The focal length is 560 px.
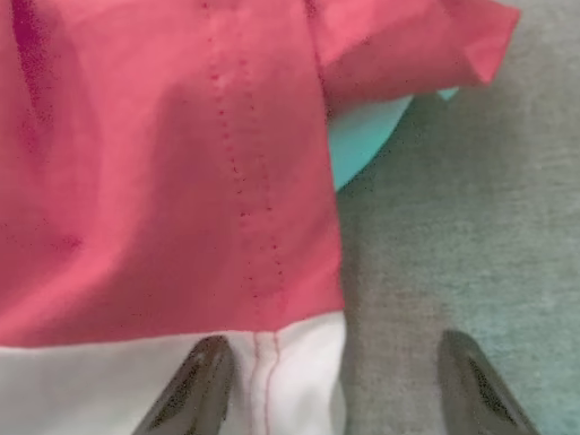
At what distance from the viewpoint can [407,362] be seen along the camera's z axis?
94 millimetres

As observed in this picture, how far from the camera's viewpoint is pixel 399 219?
0.376ft

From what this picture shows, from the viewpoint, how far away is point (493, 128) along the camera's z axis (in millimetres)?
123

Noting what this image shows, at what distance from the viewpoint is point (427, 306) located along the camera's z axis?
0.099m

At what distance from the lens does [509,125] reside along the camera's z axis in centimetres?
12.2

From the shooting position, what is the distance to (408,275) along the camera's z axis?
4.15 inches

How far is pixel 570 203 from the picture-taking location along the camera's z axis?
0.338 ft

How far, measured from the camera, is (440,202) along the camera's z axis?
11.4cm
